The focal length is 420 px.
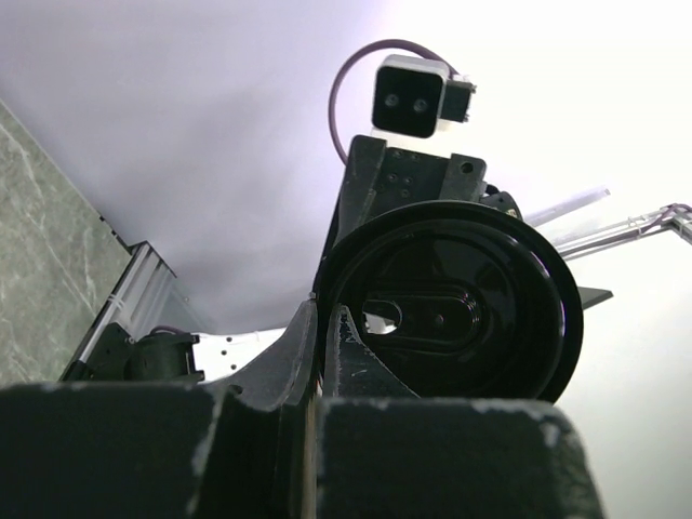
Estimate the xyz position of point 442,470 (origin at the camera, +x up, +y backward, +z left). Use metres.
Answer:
(-0.015, -0.030, -0.007)

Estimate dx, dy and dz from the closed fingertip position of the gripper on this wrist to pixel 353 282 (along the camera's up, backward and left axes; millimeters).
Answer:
(10, -3, -9)

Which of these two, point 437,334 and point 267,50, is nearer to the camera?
point 437,334

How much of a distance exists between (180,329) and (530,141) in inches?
27.30

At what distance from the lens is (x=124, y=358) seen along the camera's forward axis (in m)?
0.563

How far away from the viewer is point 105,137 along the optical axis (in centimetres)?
64.0

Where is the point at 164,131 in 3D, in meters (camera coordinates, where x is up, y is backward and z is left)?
(0.200, -0.642, 0.274)

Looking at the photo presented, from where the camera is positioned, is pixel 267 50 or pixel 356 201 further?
pixel 267 50

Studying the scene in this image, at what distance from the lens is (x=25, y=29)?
0.551 m

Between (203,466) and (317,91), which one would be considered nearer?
(203,466)

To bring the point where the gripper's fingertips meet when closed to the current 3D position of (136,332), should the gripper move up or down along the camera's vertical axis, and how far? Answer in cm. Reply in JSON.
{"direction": "down", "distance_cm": 9.3}

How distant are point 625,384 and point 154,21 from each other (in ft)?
3.972

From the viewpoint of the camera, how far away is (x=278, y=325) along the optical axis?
35.77 inches

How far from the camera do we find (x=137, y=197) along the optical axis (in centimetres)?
70.5

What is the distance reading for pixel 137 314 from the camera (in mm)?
683

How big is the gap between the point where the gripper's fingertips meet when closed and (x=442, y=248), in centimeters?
4.8

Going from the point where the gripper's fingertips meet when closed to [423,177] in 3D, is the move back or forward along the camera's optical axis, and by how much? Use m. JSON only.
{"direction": "forward", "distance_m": 0.100}

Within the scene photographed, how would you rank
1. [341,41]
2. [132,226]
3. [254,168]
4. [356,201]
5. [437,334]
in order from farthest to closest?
1. [132,226]
2. [254,168]
3. [341,41]
4. [356,201]
5. [437,334]

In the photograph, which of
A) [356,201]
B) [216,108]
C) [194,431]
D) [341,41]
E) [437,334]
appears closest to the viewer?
[194,431]

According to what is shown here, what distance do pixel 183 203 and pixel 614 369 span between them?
101.4 centimetres

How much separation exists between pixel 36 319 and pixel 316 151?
0.442 metres

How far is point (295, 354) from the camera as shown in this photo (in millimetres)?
95

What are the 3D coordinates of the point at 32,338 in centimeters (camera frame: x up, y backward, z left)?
(-9.0, -49.3, 36.7)

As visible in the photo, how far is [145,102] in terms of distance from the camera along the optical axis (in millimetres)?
614

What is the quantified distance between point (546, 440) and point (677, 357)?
121.7 centimetres

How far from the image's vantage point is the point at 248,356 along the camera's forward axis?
0.541 meters

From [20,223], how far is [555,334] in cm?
62.0
